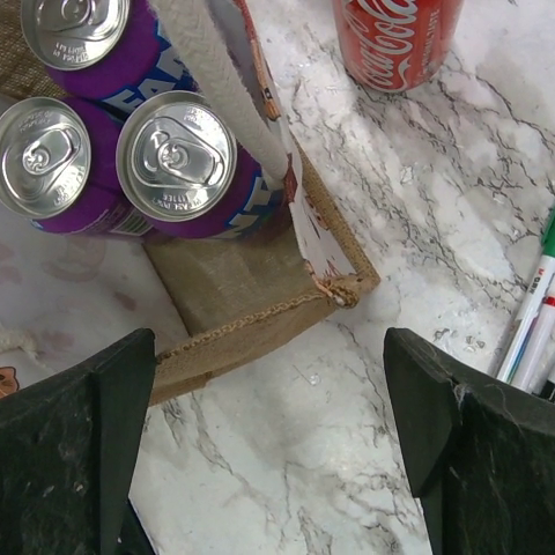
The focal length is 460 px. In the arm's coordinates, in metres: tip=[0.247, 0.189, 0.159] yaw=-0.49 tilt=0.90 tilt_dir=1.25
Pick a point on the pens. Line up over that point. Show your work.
Pens: at (544, 289)
Going straight down, the gripper lands at: (274, 333)
Error right in the picture ≈ 0.128 m
Error up in the picture ≈ 0.013 m
Picture right, in the arm's axes = (cos(yaw), sin(yaw)) = (cos(-0.49), sin(-0.49)) = (0.882, -0.471)
Picture up, in the arm's axes = (-sin(yaw), cos(yaw)) = (0.471, 0.882)
Move = error right × picture right + error up × picture up = 0.128 × (0.882, -0.471) + 0.013 × (0.471, 0.882) = (0.119, -0.049) m
Goal = tip + move = (0.247, 0.189) + (0.119, -0.049) = (0.366, 0.140) m
Distance to move = √(0.119² + (-0.049)²) = 0.129 m
Already lined up (within 0.02 m)? 0.129 ≥ 0.02, so no
